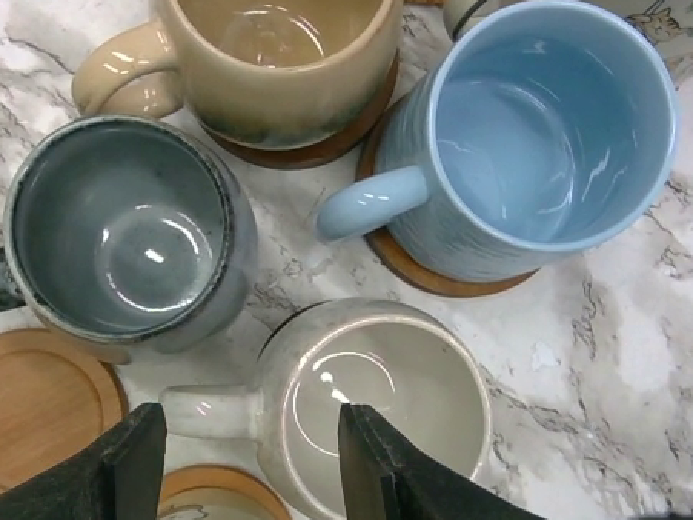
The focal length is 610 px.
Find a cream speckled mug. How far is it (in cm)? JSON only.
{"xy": [278, 53], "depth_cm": 28.8}
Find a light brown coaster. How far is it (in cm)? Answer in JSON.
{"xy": [25, 402], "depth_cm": 29.0}
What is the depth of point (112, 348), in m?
0.21
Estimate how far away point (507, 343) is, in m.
0.31
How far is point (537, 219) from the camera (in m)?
0.29
